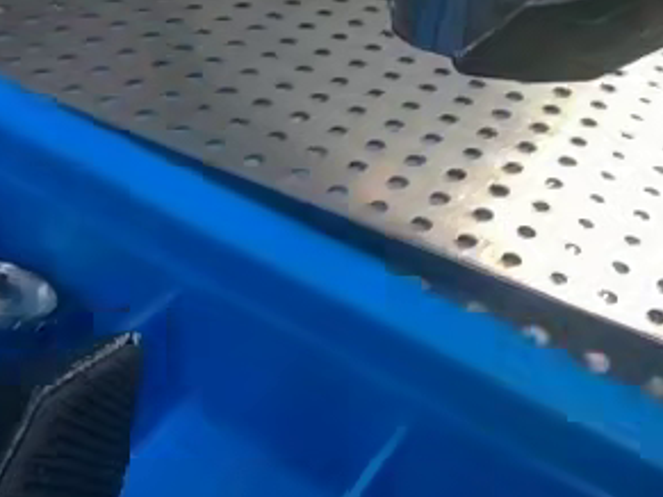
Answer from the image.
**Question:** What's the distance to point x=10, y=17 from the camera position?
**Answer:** 358 millimeters

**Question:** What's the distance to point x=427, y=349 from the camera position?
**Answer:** 156 millimeters

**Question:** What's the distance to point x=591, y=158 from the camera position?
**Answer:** 314 millimeters

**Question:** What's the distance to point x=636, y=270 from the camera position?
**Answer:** 270 millimeters

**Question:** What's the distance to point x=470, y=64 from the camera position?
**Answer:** 179 millimeters

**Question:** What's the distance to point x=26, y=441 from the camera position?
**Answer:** 74 millimeters

